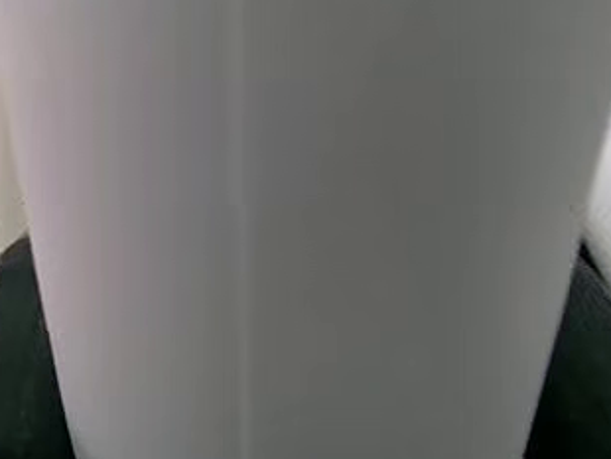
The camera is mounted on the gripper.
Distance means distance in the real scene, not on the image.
**Can you estimate how far the spot at (221,69) is from the spot at (101,438)?**
~28 mm

**Tell me the distance from the viewpoint to the spot at (221,69).**
~48 mm

**Measure the spot at (375,12) to the spot at (493,99), straight line.**
~10 mm

